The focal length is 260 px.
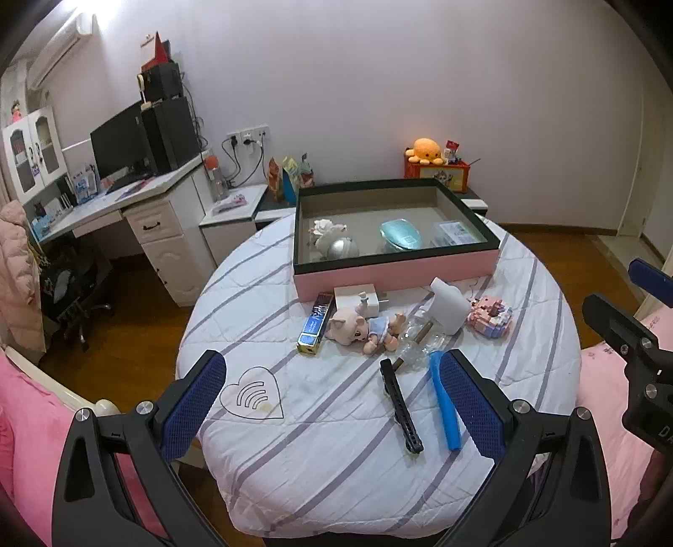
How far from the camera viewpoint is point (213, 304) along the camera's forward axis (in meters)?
0.337

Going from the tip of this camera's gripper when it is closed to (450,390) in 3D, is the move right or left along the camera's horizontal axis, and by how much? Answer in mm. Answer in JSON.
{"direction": "right", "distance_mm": 50}

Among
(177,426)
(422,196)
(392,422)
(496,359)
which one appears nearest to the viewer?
(177,426)

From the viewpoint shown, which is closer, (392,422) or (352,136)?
(392,422)

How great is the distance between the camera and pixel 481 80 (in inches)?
37.50

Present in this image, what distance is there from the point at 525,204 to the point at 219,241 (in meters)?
2.054

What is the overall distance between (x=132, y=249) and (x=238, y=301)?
212.6 centimetres

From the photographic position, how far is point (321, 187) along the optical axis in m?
0.469

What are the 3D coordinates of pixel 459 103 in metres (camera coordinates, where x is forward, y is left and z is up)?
(1.078, -0.720, 0.968)

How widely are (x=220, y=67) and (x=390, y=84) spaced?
0.903 meters

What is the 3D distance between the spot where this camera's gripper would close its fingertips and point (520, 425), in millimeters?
97

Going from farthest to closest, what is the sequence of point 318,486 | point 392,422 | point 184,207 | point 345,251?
1. point 184,207
2. point 345,251
3. point 392,422
4. point 318,486

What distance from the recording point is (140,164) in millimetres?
1138

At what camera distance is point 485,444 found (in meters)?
0.060

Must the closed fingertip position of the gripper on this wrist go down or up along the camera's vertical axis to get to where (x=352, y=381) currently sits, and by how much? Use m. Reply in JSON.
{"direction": "down", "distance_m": 0.068}

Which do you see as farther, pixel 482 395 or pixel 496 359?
pixel 496 359

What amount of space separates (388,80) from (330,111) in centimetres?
35.4

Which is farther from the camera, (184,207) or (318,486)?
(184,207)

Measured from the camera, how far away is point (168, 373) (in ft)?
3.377

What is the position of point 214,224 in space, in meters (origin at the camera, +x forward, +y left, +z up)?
(1.168, 0.570, 0.260)

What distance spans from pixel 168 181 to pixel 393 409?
114.8cm

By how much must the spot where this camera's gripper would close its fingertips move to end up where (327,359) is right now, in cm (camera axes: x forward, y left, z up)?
(13.1, 0.3, -5.2)

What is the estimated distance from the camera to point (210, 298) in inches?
13.62

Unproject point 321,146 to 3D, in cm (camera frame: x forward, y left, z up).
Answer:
(129.2, 4.8, 71.4)

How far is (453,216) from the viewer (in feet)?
1.375

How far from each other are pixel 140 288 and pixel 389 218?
1862mm

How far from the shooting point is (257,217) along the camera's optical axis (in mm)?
1197
